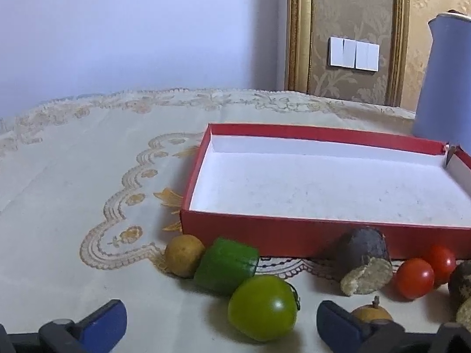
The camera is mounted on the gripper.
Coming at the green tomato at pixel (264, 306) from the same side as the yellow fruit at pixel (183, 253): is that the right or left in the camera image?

left

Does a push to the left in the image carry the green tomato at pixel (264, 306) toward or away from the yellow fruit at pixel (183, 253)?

toward

